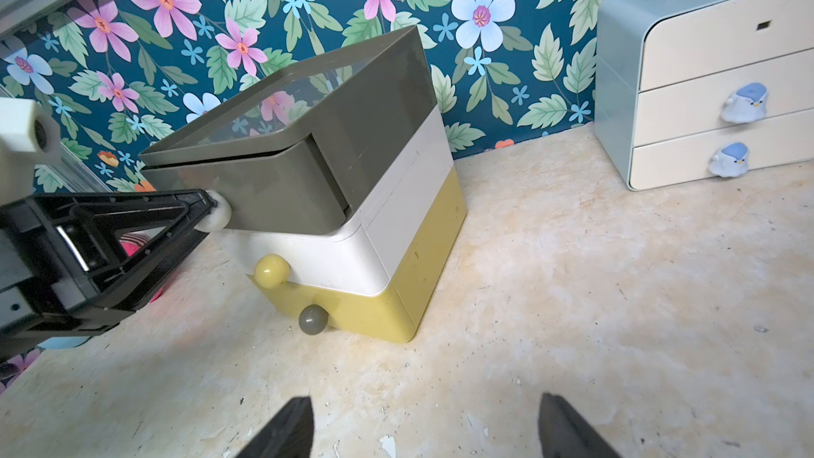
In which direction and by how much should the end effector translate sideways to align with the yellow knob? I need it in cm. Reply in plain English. Around 12.8 centimetres left.
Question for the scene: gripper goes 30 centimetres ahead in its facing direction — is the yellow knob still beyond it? No.
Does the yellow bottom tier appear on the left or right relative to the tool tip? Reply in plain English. Left!
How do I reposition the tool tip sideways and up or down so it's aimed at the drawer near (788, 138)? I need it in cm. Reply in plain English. That's 35.9 centimetres right and 2.9 centimetres up.
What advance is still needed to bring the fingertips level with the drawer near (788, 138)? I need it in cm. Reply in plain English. About 25.3 centimetres along the axis.
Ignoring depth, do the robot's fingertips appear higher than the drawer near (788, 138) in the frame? No.
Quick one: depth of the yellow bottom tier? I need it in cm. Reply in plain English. Somewhere near 28.6 centimetres.
